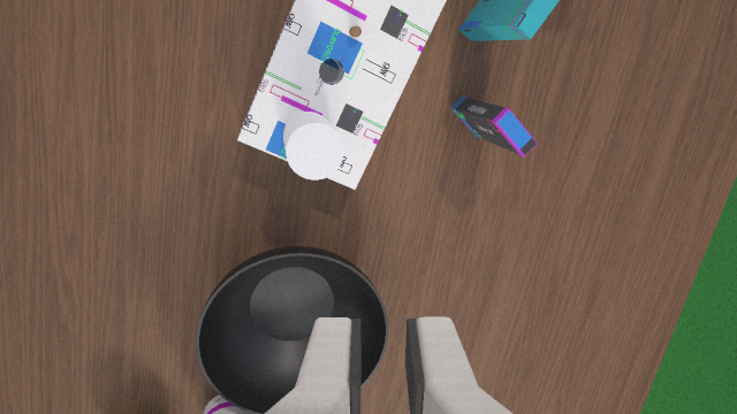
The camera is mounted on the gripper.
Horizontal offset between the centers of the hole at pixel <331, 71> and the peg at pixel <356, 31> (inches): 1.2
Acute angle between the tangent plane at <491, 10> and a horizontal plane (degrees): 90
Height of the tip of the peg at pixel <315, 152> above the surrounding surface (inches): 2.1
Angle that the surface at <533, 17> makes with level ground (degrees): 0
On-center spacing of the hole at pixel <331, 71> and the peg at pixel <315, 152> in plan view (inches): 1.8
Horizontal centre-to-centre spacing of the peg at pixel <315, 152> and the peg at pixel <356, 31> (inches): 3.0
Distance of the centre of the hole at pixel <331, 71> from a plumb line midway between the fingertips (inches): 2.0
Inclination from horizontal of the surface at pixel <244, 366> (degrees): 52
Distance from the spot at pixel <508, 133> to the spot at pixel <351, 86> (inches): 4.3
